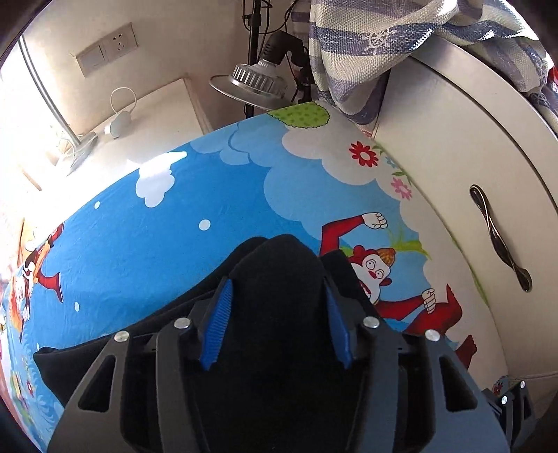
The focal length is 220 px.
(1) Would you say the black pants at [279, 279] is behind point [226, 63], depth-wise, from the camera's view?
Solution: no
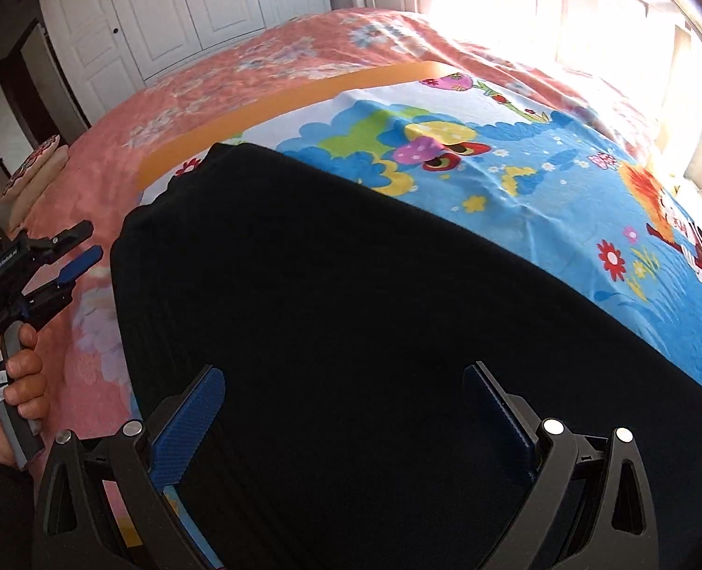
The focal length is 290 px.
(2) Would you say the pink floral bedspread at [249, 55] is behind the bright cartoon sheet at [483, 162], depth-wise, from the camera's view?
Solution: yes
